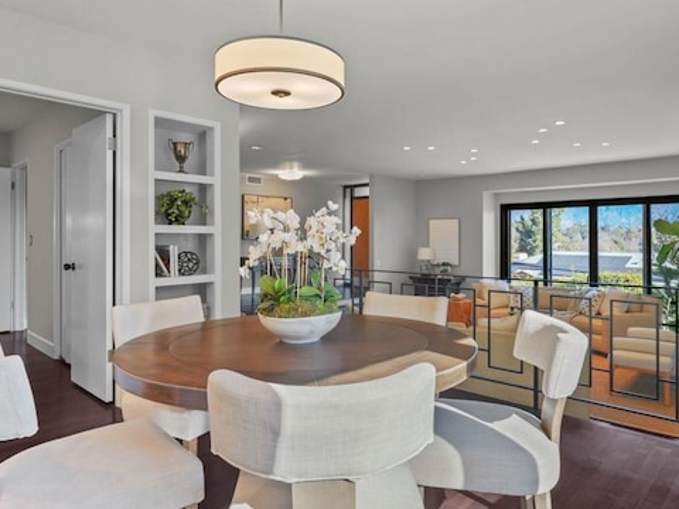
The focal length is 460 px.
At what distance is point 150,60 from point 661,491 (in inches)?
154

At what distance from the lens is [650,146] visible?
5.88m

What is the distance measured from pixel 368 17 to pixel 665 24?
1.76m

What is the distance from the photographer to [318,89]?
1927mm

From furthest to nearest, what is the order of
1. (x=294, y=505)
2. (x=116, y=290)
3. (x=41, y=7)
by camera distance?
(x=116, y=290) → (x=41, y=7) → (x=294, y=505)

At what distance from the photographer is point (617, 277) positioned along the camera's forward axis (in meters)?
7.52

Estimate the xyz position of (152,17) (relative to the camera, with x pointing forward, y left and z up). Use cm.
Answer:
(275, 111, 141)

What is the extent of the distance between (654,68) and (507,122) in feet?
5.43

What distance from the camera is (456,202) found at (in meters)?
9.22

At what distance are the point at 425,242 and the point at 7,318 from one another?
7150 millimetres

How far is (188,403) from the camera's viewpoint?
1.25m

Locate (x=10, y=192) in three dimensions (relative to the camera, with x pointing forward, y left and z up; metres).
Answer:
(5.66, 3.90, 0.74)

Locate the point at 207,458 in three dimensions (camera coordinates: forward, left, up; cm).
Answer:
(253, 69, -108)

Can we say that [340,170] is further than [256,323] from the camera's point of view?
Yes

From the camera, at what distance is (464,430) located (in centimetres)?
152

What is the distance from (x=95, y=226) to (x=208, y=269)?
0.84 metres

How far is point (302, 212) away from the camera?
406 inches

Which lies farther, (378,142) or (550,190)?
(550,190)

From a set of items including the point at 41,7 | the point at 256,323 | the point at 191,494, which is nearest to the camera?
the point at 191,494

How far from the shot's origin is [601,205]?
25.4ft

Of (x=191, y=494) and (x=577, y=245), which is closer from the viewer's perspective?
(x=191, y=494)

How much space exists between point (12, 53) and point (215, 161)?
1391mm

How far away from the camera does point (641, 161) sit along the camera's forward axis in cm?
690
